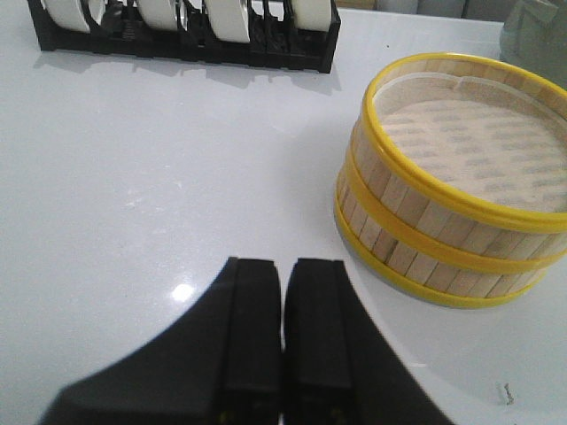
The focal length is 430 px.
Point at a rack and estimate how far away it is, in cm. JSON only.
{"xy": [278, 44], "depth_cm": 64.7}
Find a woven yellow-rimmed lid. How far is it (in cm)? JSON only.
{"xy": [491, 212], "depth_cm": 30.1}
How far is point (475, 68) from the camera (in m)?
0.451
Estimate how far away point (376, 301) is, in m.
0.387
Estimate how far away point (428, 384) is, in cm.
34.1
